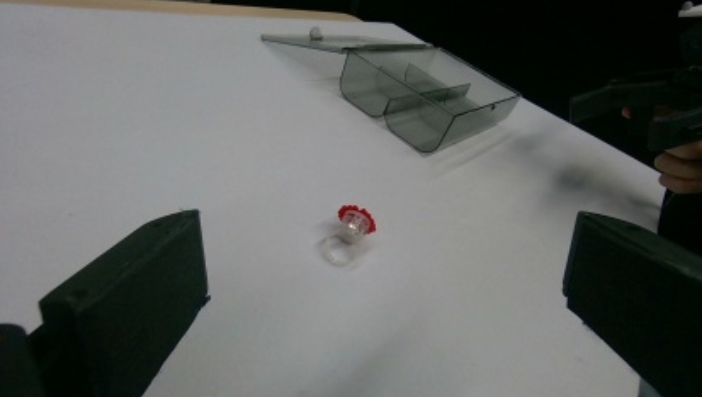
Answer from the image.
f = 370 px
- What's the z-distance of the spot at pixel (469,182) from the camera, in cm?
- 32.6 centimetres
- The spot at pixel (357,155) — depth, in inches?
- 11.8 inches
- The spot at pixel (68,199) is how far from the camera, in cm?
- 18.5 centimetres
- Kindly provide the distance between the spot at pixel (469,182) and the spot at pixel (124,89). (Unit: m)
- 0.284 metres
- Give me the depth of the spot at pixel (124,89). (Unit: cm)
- 26.6 centimetres
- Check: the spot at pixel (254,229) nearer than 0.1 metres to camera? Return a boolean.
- False
